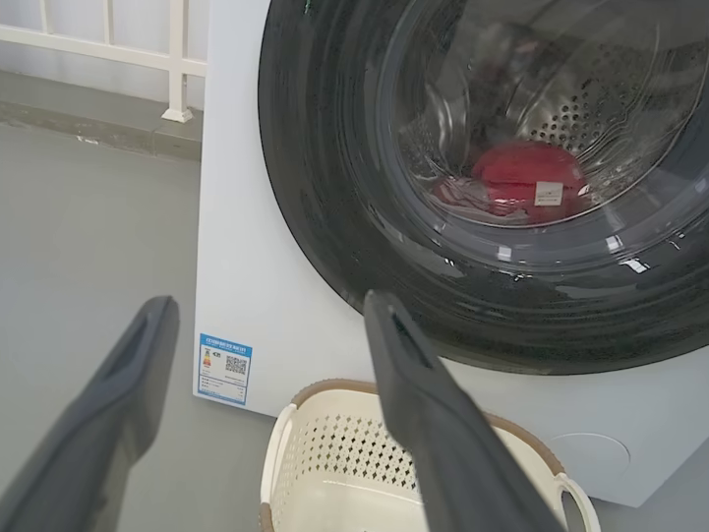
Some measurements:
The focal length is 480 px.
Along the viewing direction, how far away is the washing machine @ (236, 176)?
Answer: about 0.413 m
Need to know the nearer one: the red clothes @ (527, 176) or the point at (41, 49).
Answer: the red clothes @ (527, 176)
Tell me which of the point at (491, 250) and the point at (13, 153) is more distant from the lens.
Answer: the point at (13, 153)
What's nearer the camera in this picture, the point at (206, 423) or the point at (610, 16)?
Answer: the point at (610, 16)
